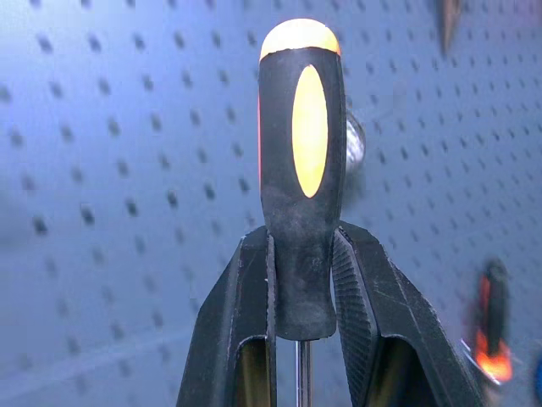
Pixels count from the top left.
### Point (295,65) and point (64,97): which of them is farther from the lens?
Point (64,97)

### What distance separates point (64,97) from point (182,91)?
66 millimeters

### is point (295,36) nearer to camera compared to point (442,192)
Yes

